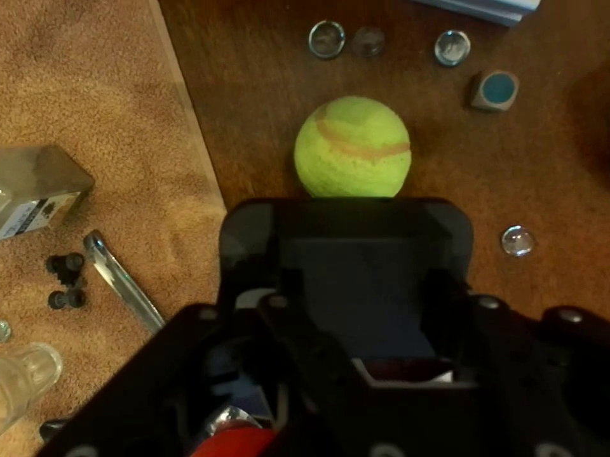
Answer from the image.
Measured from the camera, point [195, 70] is 297 mm away.
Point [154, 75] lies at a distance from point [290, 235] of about 200 mm.
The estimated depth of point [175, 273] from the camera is 319 mm.
